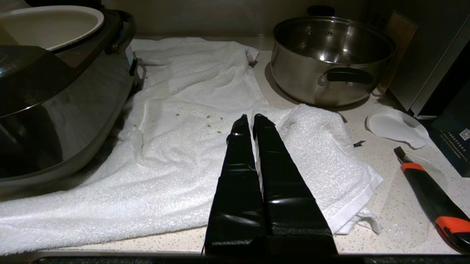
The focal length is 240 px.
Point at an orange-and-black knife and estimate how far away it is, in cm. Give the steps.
Location: (433, 194)
Edges: (427, 216), (448, 196)
Apparent span = √((448 - 427)² + (216 - 196)²) = 29 px
Actual span ≈ 4.0 cm
Distance = focal length · actual span / apparent span = 240 · 4.0 / 29 = 33.1 cm
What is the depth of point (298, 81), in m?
0.47
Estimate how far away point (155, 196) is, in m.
0.33
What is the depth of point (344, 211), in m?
0.30
